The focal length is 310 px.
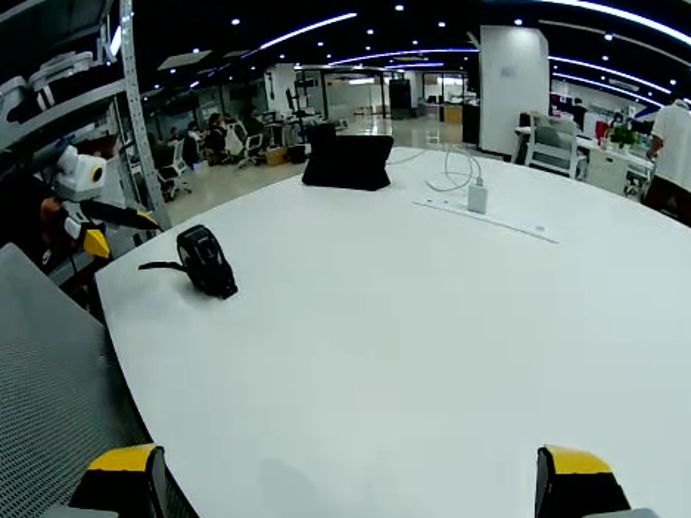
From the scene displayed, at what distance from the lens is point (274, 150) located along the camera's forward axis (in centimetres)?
449.1

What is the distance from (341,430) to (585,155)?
3577 mm

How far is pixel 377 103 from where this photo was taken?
18.983 feet

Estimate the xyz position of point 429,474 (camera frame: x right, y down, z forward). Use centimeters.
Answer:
(5.9, 14.6, 17.2)

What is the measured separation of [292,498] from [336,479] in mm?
35

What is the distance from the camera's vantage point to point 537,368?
9.45 inches

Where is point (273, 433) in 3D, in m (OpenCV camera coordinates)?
(-0.057, 0.136, 0.213)

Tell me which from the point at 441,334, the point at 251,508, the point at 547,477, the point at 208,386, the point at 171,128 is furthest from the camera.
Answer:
the point at 171,128

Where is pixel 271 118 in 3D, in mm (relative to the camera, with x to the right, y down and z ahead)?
(-1238, -2467, 4927)

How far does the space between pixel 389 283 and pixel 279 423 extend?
8.61 inches

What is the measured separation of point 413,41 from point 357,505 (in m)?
6.98

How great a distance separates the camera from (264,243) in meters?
0.52

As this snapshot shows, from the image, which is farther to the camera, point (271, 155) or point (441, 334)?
point (271, 155)

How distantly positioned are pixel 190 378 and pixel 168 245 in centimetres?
42.2

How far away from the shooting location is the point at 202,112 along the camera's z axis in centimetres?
528.1

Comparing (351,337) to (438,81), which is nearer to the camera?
(351,337)

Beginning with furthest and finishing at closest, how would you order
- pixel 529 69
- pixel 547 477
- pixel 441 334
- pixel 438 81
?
1. pixel 438 81
2. pixel 529 69
3. pixel 441 334
4. pixel 547 477

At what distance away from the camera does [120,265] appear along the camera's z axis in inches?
21.52

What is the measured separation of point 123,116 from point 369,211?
145.3 cm

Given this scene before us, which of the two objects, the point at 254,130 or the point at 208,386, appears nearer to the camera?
the point at 208,386

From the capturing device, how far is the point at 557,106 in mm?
4039

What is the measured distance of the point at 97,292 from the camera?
47.0cm

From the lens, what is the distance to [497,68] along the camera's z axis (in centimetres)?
425.9
